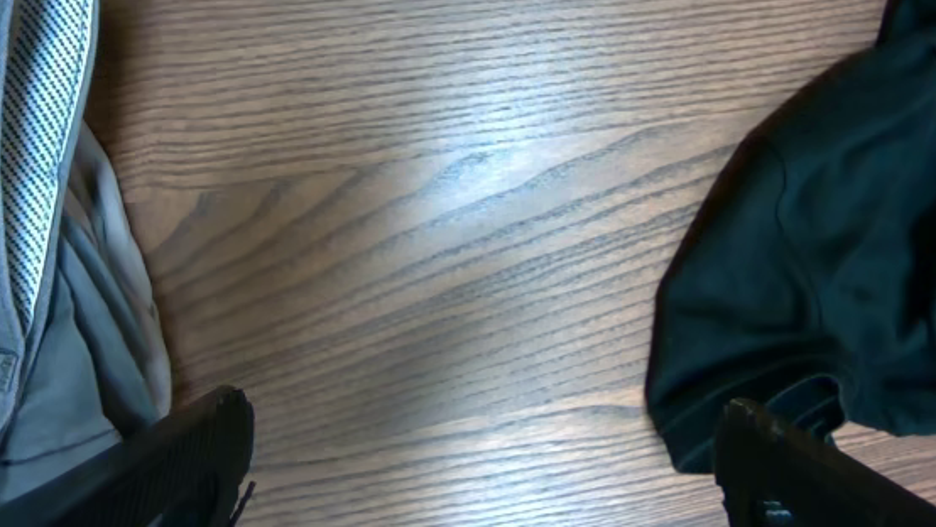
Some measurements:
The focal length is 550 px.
> How far away is the black garment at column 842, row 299 from the hand's fingertips?
around 10 inches
